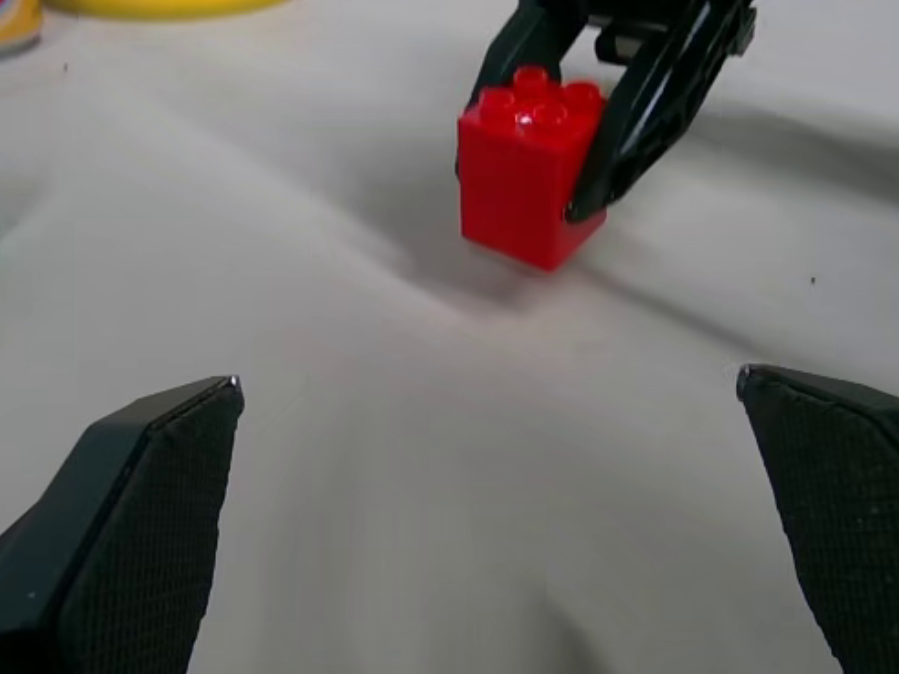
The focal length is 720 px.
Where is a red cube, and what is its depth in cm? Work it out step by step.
Position in the image: (525, 139)
Edges: (531, 66), (531, 265)
Size in the image = 265 - 66 = 199 px
True size ≈ 5.1 cm
Distance from the camera = focal length × true size / size in the image = 720 × 5.1 / 199 = 18.5 cm
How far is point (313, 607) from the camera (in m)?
0.131
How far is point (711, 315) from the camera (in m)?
0.204
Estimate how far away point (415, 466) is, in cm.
15.7
